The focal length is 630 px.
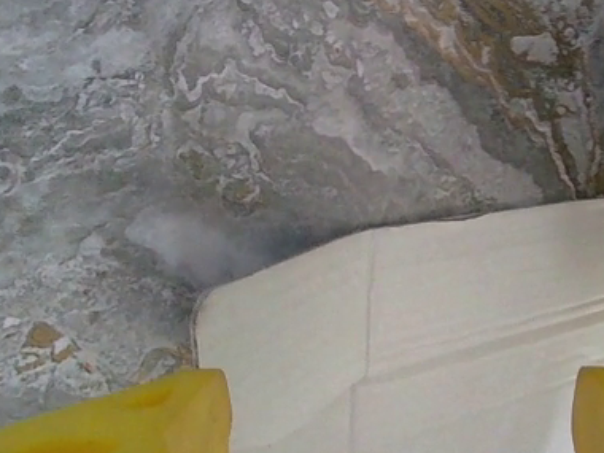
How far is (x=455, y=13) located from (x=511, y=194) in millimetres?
52

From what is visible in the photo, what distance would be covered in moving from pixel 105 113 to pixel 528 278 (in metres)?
0.12

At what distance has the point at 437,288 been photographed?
0.531 ft

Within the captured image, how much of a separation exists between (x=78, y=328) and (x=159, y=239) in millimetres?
22

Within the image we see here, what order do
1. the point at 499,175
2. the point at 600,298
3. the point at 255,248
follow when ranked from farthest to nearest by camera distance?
the point at 600,298 > the point at 499,175 > the point at 255,248

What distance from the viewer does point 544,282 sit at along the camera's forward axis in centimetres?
17.7

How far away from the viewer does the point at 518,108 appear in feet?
0.52

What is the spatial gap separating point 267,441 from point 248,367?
0.02m

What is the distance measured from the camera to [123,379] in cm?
13.5

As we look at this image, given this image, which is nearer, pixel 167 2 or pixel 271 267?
pixel 167 2

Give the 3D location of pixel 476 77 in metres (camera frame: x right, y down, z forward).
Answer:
(0.043, -0.037, 0.150)

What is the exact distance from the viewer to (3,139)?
0.12m

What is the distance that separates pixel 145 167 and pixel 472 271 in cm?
8.9

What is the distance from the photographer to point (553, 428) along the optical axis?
0.19 metres

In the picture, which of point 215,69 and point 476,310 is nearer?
point 215,69

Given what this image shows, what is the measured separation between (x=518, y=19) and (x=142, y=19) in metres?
0.09

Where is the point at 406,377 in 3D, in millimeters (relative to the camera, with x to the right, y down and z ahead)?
(28, 39, 165)

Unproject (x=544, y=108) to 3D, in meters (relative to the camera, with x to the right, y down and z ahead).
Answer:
(0.066, -0.032, 0.161)

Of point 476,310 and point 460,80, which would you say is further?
point 476,310

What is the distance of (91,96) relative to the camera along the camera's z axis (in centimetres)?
11.8

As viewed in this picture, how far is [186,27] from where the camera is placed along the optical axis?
12.1 cm

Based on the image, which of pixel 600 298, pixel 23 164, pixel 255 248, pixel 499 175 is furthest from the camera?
pixel 600 298

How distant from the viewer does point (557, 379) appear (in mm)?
189
